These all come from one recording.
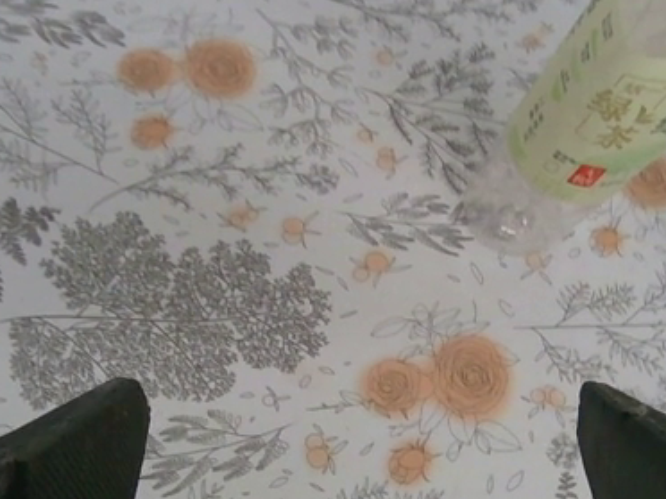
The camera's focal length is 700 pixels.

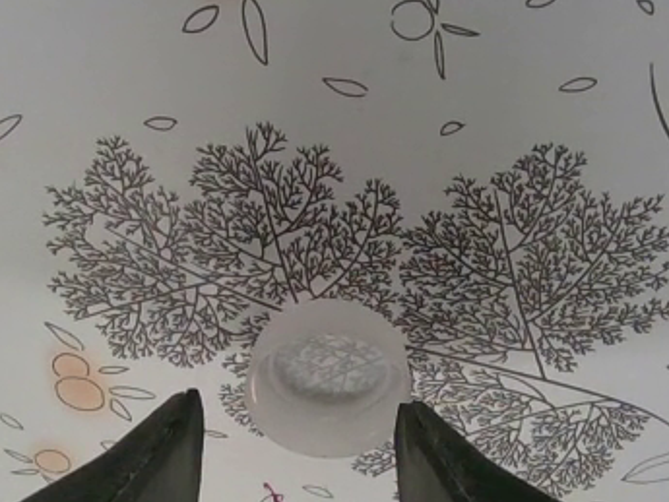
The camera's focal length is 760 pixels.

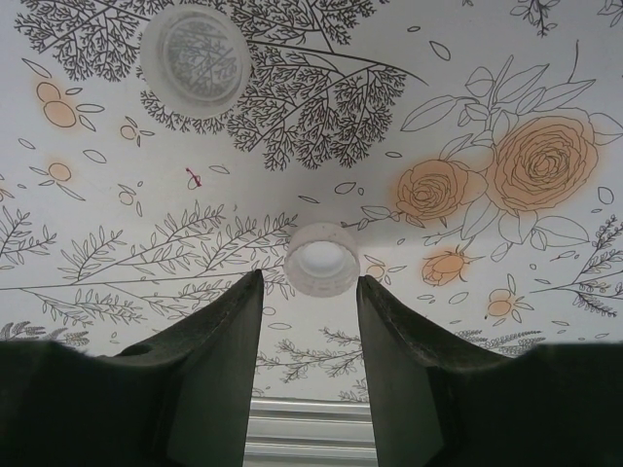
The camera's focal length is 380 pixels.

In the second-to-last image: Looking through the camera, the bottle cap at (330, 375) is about 6 inches away.
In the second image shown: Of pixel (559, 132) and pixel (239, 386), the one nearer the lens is pixel (559, 132).
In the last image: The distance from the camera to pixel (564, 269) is 7 inches.
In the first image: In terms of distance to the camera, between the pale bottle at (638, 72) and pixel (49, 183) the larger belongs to pixel (49, 183).
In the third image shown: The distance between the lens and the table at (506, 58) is 5 inches.
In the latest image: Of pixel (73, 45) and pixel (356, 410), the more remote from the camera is pixel (356, 410).
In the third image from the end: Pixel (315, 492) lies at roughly 13 inches from the camera.
